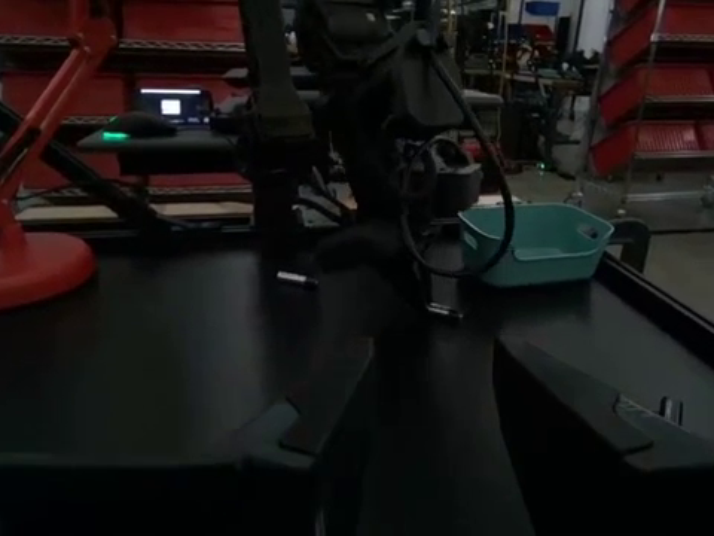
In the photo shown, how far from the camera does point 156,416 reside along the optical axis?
328mm

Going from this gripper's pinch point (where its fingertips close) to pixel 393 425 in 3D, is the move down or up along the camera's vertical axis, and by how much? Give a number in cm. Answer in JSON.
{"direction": "down", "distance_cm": 8.5}

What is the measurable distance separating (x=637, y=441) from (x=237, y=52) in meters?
2.49

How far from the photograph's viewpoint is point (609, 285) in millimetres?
511

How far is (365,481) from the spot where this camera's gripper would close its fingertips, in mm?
201

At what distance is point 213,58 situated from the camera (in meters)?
2.29

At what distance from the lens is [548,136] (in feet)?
14.01

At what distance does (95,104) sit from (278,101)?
2130 mm

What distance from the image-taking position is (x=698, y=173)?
10.834ft

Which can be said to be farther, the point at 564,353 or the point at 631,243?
the point at 631,243

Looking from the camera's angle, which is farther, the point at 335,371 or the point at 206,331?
the point at 206,331

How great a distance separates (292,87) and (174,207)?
250mm

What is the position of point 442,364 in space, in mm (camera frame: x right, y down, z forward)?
(69, 77, 383)

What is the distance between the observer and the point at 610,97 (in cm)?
304.1

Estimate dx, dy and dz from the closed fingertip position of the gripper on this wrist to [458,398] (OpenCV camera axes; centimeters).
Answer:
(5.7, 7.5, 23.7)

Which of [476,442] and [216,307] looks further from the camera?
[216,307]

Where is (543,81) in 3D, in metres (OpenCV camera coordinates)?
(1.809, -1.807, 4.581)

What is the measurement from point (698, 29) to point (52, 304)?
3.45 m

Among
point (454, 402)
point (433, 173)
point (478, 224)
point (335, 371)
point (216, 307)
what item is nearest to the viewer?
point (335, 371)

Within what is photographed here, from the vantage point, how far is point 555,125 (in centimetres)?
441.6

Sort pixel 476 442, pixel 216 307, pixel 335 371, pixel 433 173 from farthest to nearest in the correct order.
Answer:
pixel 216 307 > pixel 433 173 > pixel 476 442 > pixel 335 371

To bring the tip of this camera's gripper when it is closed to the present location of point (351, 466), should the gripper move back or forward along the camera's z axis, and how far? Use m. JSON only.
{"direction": "back", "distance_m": 0.032}

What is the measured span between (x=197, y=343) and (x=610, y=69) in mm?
3414

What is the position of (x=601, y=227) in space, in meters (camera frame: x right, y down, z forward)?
(0.270, -0.045, 0.518)

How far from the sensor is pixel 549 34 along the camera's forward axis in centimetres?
476.0

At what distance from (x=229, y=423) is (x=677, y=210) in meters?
3.67

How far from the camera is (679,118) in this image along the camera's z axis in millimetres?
2970
